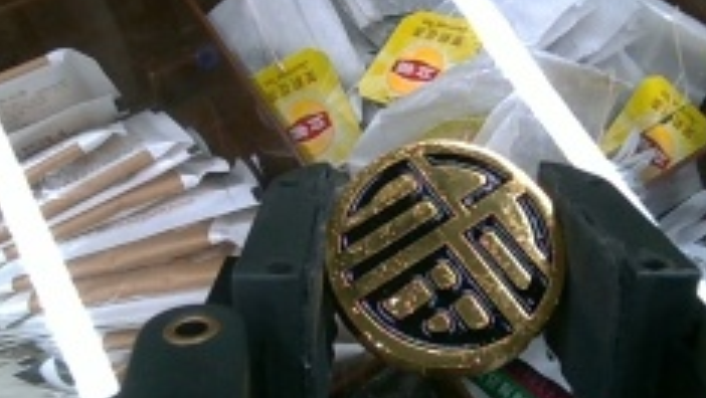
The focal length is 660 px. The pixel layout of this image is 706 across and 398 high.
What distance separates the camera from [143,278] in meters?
0.14

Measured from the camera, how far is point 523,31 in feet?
0.56

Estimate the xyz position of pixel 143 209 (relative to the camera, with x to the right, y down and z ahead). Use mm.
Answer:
(-51, 2, 164)

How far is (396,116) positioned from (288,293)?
8.7 centimetres

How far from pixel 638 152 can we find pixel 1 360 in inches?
5.53

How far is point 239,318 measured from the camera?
7.1 centimetres

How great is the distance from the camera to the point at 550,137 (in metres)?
0.16

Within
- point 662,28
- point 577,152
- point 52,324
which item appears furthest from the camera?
point 662,28

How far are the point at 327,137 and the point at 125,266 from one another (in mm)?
62

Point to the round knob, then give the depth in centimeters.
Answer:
(445, 257), 9.0 centimeters

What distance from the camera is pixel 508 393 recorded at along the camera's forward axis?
0.15 m

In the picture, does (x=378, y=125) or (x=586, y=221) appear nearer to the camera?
(x=586, y=221)

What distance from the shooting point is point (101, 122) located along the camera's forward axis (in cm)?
17.2

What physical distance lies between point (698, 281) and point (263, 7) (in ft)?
0.48

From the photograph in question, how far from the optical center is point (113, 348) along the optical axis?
5.09 inches

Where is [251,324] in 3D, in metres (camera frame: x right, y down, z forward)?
(-0.011, 0.014, 0.073)

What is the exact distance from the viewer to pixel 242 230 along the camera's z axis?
0.504 ft

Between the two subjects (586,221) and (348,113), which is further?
(348,113)
